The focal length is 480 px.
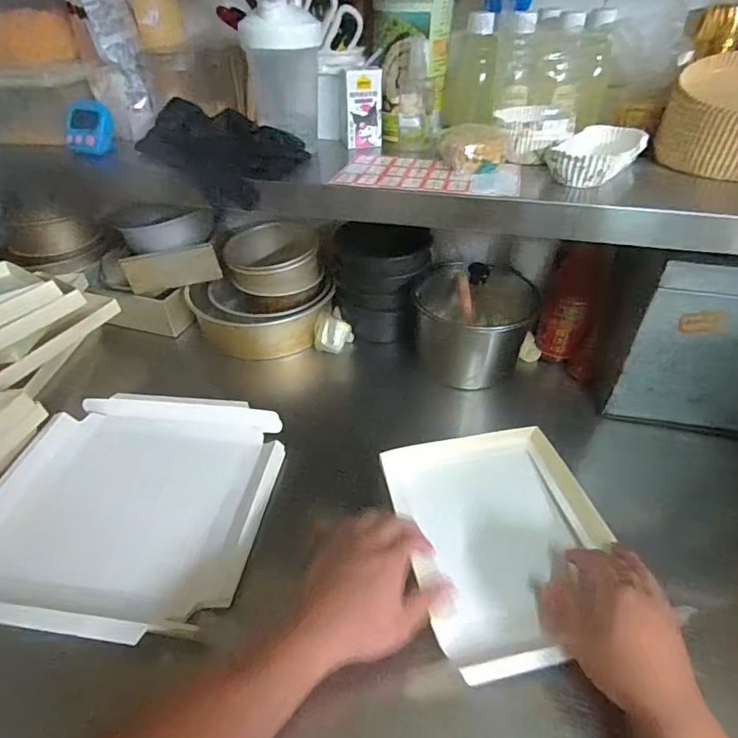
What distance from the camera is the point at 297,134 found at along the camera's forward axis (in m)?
0.64

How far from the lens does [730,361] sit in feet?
1.98

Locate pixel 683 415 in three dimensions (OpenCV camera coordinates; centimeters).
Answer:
(43.7, 6.6, 66.6)

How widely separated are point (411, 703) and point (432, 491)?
9.12 inches

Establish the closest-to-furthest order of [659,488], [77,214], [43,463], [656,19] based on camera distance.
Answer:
[656,19]
[43,463]
[659,488]
[77,214]

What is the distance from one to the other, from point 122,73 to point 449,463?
0.66m

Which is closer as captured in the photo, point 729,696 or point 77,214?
point 729,696

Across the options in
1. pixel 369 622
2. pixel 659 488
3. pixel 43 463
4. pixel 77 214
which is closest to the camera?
pixel 369 622

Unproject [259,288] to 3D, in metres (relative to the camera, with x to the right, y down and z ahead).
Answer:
(-0.193, -0.141, 0.849)

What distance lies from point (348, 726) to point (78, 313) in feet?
2.17

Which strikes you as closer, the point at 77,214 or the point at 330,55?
the point at 330,55

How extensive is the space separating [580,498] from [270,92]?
0.62 metres

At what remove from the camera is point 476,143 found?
0.54 meters

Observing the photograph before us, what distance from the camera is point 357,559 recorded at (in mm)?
428

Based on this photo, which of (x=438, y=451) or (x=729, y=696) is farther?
(x=438, y=451)

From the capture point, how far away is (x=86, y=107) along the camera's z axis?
1.910 feet

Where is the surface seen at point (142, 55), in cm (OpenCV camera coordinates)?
(-29.6, -40.9, 63.7)

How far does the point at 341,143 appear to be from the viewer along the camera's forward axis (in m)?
0.67

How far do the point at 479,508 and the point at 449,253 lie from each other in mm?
428

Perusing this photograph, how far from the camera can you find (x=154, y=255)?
801mm

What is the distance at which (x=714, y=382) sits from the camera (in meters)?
0.63

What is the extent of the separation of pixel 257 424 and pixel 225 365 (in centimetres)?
29.2

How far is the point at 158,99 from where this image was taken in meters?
0.66
